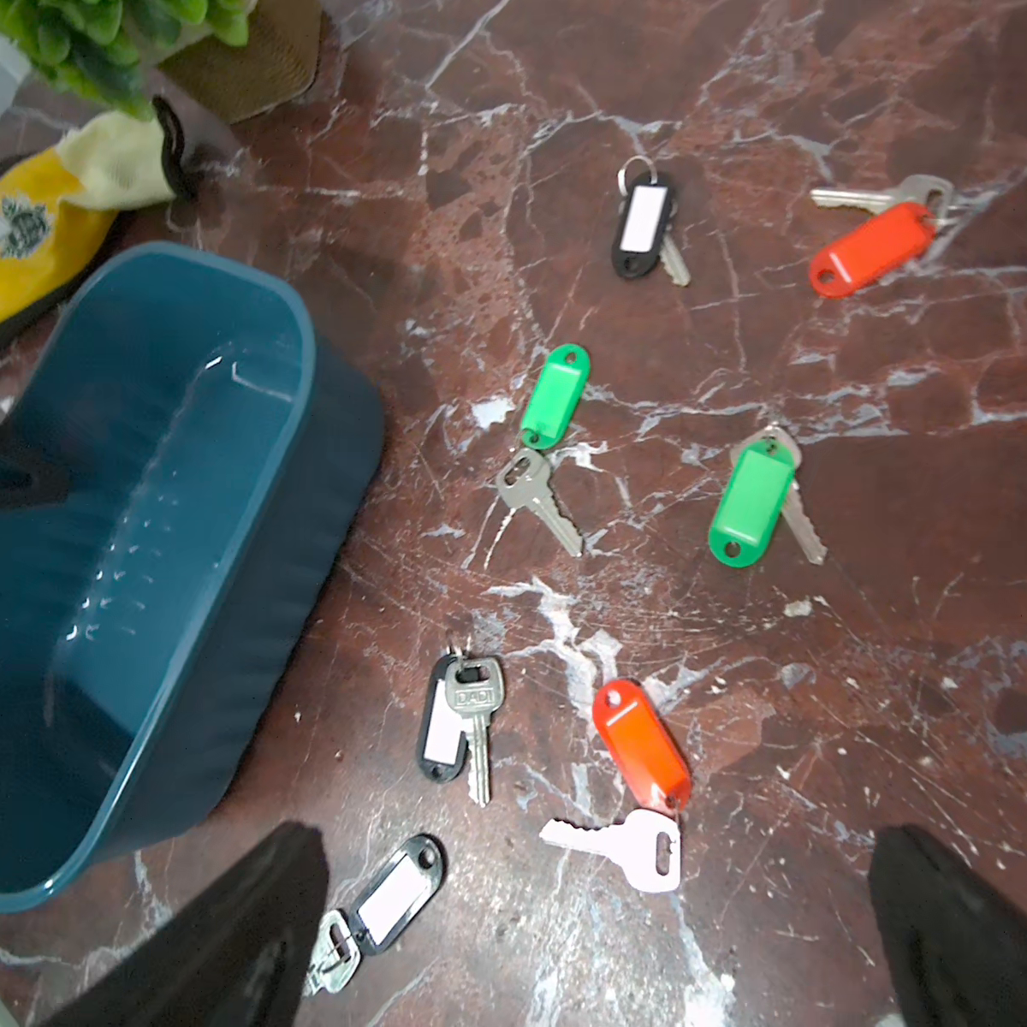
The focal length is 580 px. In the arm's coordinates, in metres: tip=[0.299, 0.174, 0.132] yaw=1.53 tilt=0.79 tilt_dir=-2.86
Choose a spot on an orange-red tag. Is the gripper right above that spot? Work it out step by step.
Orange-red tag: at (645, 754)
Where the gripper would land: (703, 761)
Error right in the picture ≈ -0.021 m
Error up in the picture ≈ 0.002 m
Picture right, in the arm's axes = (cos(yaw), sin(yaw)) = (cos(1.53), sin(1.53)) = (0.041, 0.999)
Picture up, in the arm's axes = (-sin(yaw), cos(yaw)) = (-0.999, 0.041)
Move = error right × picture right + error up × picture up = -0.021 × (0.041, 0.999) + 0.002 × (-0.999, 0.041) = (-0.003, -0.021) m
Target = tip + move = (0.299, 0.174) + (-0.003, -0.021) = (0.296, 0.153) m
Distance to move = √((-0.003)² + (-0.021)²) = 0.021 m
Lined up (within 0.02 m)? 0.021 ≥ 0.02, so no
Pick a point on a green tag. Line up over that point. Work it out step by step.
Green tag: at (555, 400)
Where the gripper would land: (703, 761)
Error right in the picture ≈ -0.060 m
Error up in the picture ≈ 0.141 m
Picture right, in the arm's axes = (cos(yaw), sin(yaw)) = (cos(1.53), sin(1.53)) = (0.041, 0.999)
Picture up, in the arm's axes = (-sin(yaw), cos(yaw)) = (-0.999, 0.041)
Move = error right × picture right + error up × picture up = -0.060 × (0.041, 0.999) + 0.141 × (-0.999, 0.041) = (-0.143, -0.054) m
Target = tip + move = (0.299, 0.174) + (-0.143, -0.054) = (0.156, 0.120) m
Distance to move = √((-0.143)² + (-0.054)²) = 0.153 m
Lined up before moving (within 0.02 m)? 0.153 ≥ 0.02, so no
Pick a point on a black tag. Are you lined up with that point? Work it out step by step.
Black tag: at (651, 201)
Where the gripper would land: (703, 761)
Error right in the picture ≈ -0.013 m
Error up in the picture ≈ 0.226 m
Picture right, in the arm's axes = (cos(yaw), sin(yaw)) = (cos(1.53), sin(1.53)) = (0.041, 0.999)
Picture up, in the arm's axes = (-sin(yaw), cos(yaw)) = (-0.999, 0.041)
Move = error right × picture right + error up × picture up = -0.013 × (0.041, 0.999) + 0.226 × (-0.999, 0.041) = (-0.226, -0.004) m
Target = tip + move = (0.299, 0.174) + (-0.226, -0.004) = (0.073, 0.170) m
Distance to move = √((-0.226)² + (-0.004)²) = 0.226 m
Lined up (within 0.02 m)? 0.226 ≥ 0.02, so no
